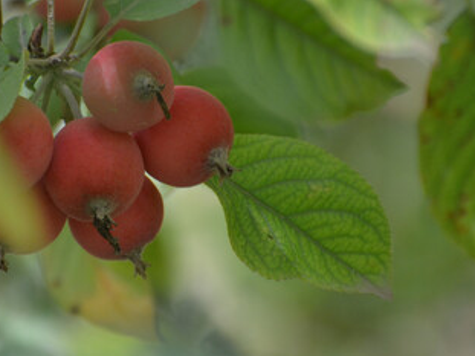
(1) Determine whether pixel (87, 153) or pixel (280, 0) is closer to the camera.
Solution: Pixel (87, 153)
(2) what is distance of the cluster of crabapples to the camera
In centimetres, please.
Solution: Roughly 28.6 cm
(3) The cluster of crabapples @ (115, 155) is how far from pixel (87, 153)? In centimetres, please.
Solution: Roughly 0.6 cm
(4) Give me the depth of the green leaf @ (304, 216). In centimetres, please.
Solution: Roughly 32.1 cm
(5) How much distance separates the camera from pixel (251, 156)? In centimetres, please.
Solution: Roughly 32.6 cm
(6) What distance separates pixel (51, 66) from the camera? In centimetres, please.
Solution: Roughly 30.4 cm
